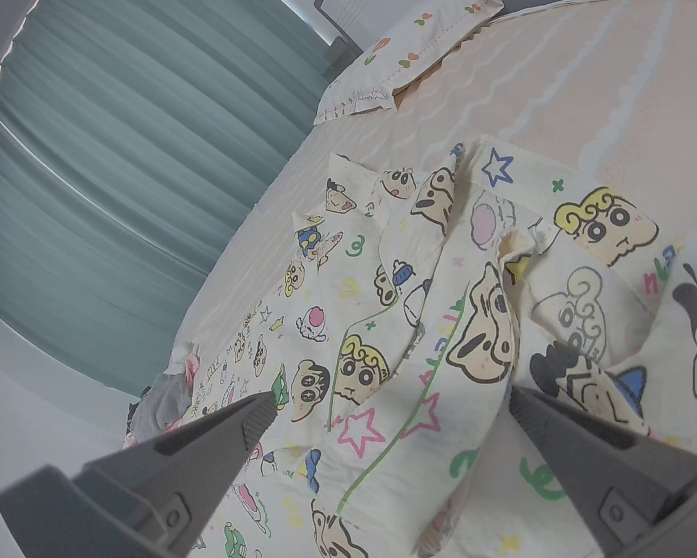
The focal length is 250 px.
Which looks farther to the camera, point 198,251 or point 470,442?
point 198,251

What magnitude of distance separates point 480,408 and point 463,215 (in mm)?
123

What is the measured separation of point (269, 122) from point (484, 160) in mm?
1568

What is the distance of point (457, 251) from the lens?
0.488 feet

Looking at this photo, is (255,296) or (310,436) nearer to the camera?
(310,436)

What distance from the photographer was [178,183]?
51.99 inches

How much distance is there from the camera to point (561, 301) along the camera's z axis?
8.6cm

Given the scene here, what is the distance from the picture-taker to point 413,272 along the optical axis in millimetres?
165

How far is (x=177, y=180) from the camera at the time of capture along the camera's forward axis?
1.311 m

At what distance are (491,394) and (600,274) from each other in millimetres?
70

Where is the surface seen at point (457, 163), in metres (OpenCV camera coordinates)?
(0.072, -0.078, 0.147)

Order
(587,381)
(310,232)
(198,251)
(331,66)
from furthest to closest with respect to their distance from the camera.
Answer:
(198,251), (331,66), (310,232), (587,381)

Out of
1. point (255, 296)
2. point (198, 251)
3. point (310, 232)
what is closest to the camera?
point (310, 232)

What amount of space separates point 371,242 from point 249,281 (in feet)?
1.223

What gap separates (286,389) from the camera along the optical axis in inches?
9.07

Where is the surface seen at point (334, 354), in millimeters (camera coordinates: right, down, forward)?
(-11, 58, 189)

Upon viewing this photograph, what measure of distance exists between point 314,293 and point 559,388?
0.779 ft

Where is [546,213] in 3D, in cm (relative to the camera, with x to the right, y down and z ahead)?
(10.3, -3.4, 10.3)

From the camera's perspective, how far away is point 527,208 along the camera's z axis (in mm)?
114

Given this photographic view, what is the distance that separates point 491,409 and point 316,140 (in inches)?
36.57

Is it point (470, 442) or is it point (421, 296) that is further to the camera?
point (421, 296)

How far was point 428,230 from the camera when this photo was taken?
0.158 meters

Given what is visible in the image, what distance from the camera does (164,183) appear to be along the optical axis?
1.289m
